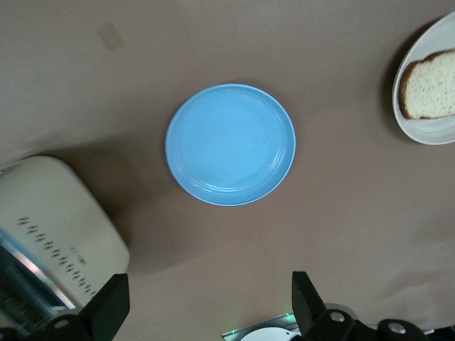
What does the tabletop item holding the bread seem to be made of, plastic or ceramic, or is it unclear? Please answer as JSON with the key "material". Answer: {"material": "unclear, either plastic or ceramic"}
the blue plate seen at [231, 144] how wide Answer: 20 cm
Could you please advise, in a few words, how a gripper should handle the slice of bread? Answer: Grip it gently to avoid squashing
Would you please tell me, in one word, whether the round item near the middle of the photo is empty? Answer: Yes
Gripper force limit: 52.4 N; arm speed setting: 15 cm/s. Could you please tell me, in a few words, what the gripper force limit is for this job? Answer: 52.4 N
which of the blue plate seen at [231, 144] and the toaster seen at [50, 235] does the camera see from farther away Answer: the blue plate
